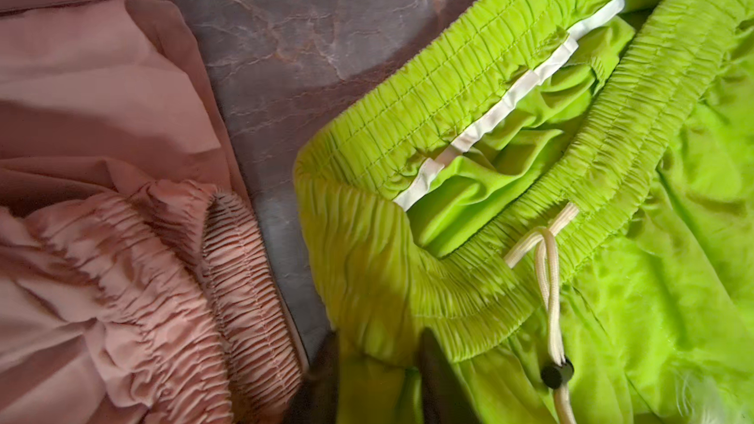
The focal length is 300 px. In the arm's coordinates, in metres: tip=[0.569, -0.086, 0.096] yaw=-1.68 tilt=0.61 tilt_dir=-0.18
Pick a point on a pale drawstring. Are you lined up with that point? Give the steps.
Pale drawstring: at (547, 270)
Where the gripper would land if lowered vertically: (370, 301)
Offset right in the image ≈ 0.089 m
Offset up in the image ≈ 0.013 m
Image right, in the arm's axes = (cos(yaw), sin(yaw)) = (cos(-1.68), sin(-1.68)) = (-0.109, -0.994)
Image up, in the arm's axes = (-sin(yaw), cos(yaw)) = (0.994, -0.109)
Move = offset right × image right + offset up × image up = 0.089 × (-0.109, -0.994) + 0.013 × (0.994, -0.109) = (0.003, -0.090) m
Target = tip + move = (0.569, -0.086) + (0.003, -0.090) = (0.572, -0.176) m
Length of the move = √(0.003² + (-0.090)²) = 0.090 m
Lined up (within 0.02 m)? 0.090 ≥ 0.02, so no
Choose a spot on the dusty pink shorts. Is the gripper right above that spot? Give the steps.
Dusty pink shorts: at (92, 233)
Where the gripper would land if lowered vertically: (370, 301)
Offset right in the image ≈ -0.112 m
Offset up in the image ≈ 0.034 m
Image right, in the arm's axes = (cos(yaw), sin(yaw)) = (cos(-1.68), sin(-1.68)) = (-0.109, -0.994)
Image up, in the arm's axes = (-sin(yaw), cos(yaw)) = (0.994, -0.109)
Move = offset right × image right + offset up × image up = -0.112 × (-0.109, -0.994) + 0.034 × (0.994, -0.109) = (0.046, 0.108) m
Target = tip + move = (0.569, -0.086) + (0.046, 0.108) = (0.615, 0.022) m
Length of the move = √(0.046² + 0.108²) = 0.117 m
Lined up (within 0.02 m)? 0.117 ≥ 0.02, so no
